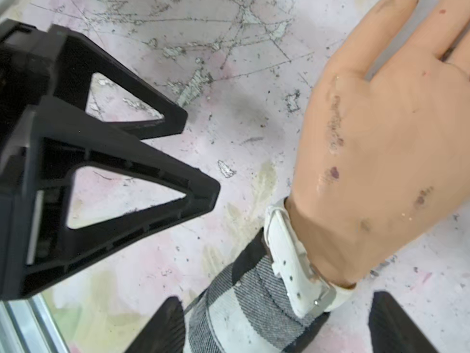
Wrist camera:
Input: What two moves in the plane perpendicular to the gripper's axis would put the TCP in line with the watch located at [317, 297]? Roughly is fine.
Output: right 2 centimetres / down 4 centimetres
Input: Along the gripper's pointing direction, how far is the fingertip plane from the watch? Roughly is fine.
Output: approx. 4 centimetres
